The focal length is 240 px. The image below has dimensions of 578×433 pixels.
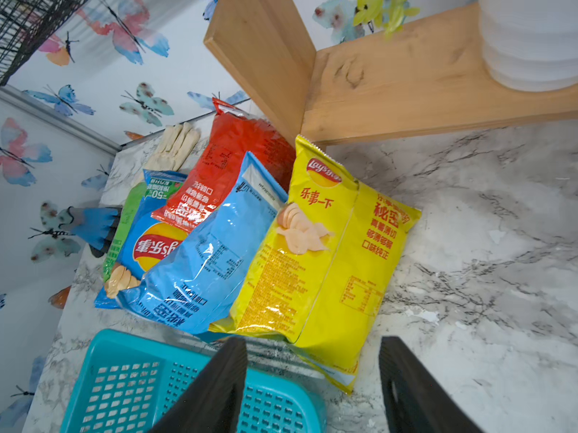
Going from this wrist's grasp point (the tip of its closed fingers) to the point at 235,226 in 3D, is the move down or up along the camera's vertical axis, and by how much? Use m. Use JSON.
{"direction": "up", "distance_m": 0.040}

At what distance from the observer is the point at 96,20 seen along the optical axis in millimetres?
458

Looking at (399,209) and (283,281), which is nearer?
(283,281)

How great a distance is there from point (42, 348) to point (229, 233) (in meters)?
0.746

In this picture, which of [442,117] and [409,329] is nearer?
[442,117]

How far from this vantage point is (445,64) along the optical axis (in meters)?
0.250

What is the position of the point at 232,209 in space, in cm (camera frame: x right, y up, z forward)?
(-5.9, 0.7, 26.1)

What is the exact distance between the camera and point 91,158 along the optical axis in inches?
30.77

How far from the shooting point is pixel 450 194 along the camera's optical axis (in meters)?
0.277

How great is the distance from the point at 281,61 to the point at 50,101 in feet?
2.368

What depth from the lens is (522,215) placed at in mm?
236

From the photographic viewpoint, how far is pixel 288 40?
0.299m

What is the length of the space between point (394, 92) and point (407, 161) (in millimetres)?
87

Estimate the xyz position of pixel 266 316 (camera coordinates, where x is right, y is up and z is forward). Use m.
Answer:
(-0.020, -0.088, 0.232)

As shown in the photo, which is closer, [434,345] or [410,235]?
[434,345]

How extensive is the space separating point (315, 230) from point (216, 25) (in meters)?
0.193

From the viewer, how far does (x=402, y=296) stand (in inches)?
10.70

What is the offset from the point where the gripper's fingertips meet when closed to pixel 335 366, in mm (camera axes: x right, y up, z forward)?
(40, -92, 149)

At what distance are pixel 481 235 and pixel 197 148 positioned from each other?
0.553m

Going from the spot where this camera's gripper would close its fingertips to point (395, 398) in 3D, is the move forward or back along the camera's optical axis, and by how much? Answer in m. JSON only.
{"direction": "back", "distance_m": 0.017}

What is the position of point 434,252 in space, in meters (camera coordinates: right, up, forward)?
(0.168, -0.039, 0.268)

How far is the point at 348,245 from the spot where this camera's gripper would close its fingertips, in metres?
0.156

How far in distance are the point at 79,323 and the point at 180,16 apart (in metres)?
0.637

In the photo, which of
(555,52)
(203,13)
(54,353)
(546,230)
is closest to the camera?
(555,52)

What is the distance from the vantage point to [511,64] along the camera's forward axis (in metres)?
0.188

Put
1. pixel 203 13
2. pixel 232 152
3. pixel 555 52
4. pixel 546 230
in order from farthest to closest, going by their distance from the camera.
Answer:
pixel 203 13 > pixel 232 152 > pixel 546 230 > pixel 555 52

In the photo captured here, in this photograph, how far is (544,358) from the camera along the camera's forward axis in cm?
20.0
